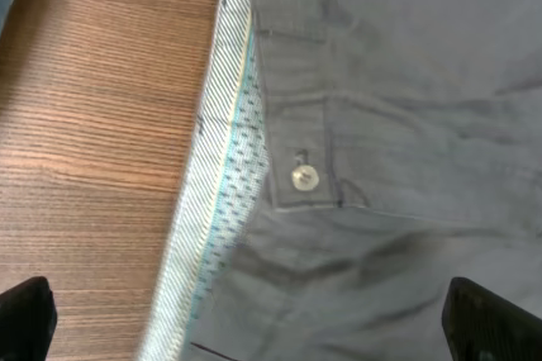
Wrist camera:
I need to move sideways to line up with the grey cloth at (459, 37), and the move is 5.4 inches to the right.
Looking down the gripper's axis, the fingertips are behind the grey cloth at (459, 37) by 8.2 inches.
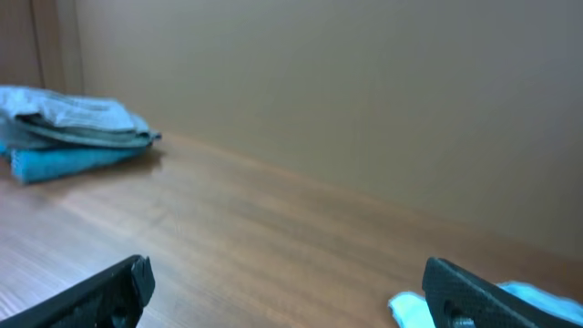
I need to move sideways to line up with the pale blue cloth at (407, 304), and the move is 5.5 inches to the right.
Looking down the gripper's axis, the fingertips are behind the pale blue cloth at (407, 304) by 6.9 inches.
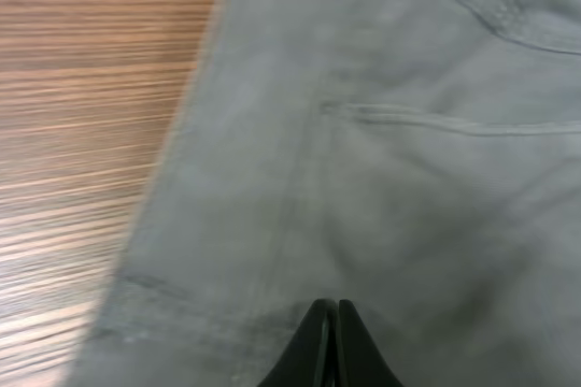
I need to move sideways to line up with the grey cloth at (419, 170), and the move is 1.2 inches to the right.
Looking down the gripper's axis, the fingertips are behind the grey cloth by 1.9 inches.
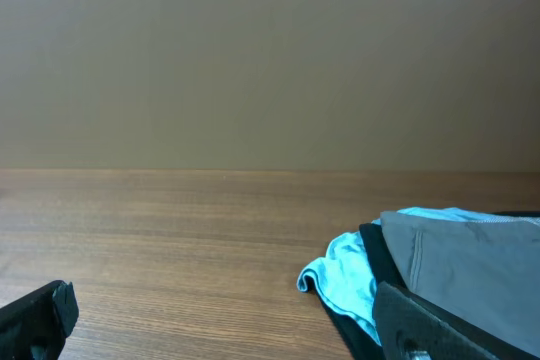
I need to move sideways to line up with the grey cloth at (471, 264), and the move is 9.7 inches to the right.
Looking down the gripper's axis, the fingertips are behind the grey cloth by 7.4 inches.
